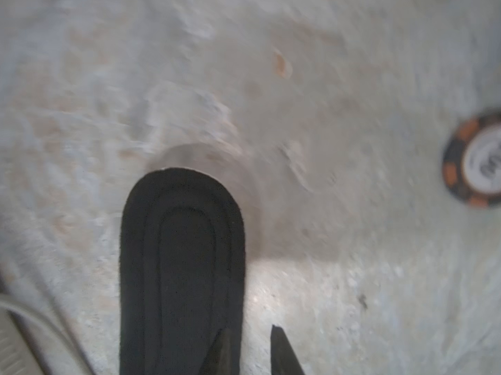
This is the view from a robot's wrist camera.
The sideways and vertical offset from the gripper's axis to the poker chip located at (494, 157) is 111 millimeters to the right and 59 millimeters up.
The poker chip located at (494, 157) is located 132 millimeters from the end effector's fingertips.
